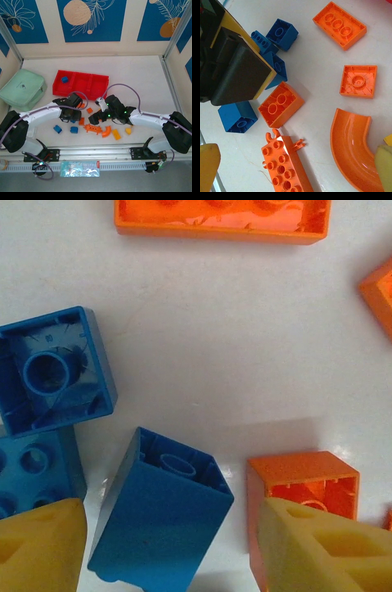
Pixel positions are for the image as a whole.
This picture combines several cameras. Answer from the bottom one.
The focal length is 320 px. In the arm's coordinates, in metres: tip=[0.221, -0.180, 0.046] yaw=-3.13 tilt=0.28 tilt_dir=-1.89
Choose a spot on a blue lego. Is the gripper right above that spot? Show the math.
Blue lego: pixel (159, 514)
Spot straight below the gripper: (170, 514)
Gap right in the image ≈ -0.004 m
Gap up in the image ≈ 0.001 m
Image right, in the arm's axes = (cos(yaw), sin(yaw)) = (cos(-3.13), sin(-3.13)) = (-1.000, -0.012)
Image up, in the arm's axes = (-sin(yaw), cos(yaw)) = (0.012, -1.000)
Move = gap right × image right + gap up × image up = -0.004 × (-1.000, -0.012) + 0.001 × (0.012, -1.000) = (0.004, -0.001) m
Target = tip + move = (0.221, -0.180) + (0.004, -0.001) = (0.225, -0.181) m
Length of the move = √(0.004² + (-0.001)²) = 0.004 m
Lined up (within 0.02 m)? 0.004 < 0.02, so yes
